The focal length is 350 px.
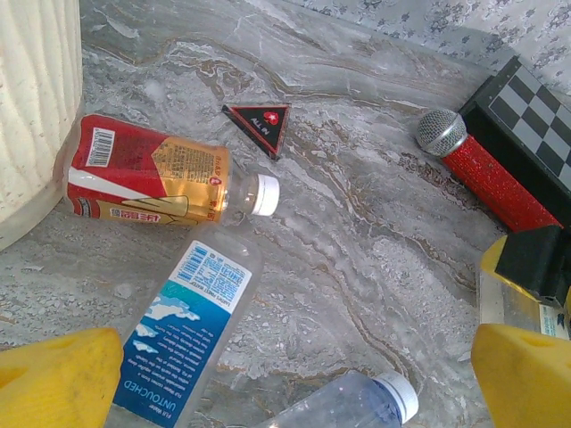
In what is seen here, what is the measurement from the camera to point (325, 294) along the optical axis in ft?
0.93

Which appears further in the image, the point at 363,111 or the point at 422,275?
the point at 363,111

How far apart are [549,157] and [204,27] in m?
0.43

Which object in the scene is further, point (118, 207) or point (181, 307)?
point (118, 207)

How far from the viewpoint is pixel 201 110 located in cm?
31.0

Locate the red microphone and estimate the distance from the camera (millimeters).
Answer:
(482, 175), 376 millimeters

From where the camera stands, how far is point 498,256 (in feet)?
0.97

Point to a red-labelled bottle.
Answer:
(147,183)

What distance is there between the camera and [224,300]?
0.649 feet

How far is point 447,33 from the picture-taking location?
51.6 cm

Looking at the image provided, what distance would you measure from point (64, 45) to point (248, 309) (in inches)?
7.47

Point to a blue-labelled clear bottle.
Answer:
(183, 335)

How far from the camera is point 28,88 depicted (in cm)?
14.2

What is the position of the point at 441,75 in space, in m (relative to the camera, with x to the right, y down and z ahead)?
(0.213, -0.196, 0.489)

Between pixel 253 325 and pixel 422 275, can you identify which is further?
pixel 422 275

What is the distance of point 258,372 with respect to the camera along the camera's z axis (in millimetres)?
239

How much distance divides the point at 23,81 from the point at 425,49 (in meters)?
0.51

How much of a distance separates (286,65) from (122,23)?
0.16m

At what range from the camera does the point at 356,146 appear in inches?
14.37

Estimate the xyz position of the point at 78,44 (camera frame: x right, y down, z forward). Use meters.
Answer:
(-0.111, -0.090, 0.182)
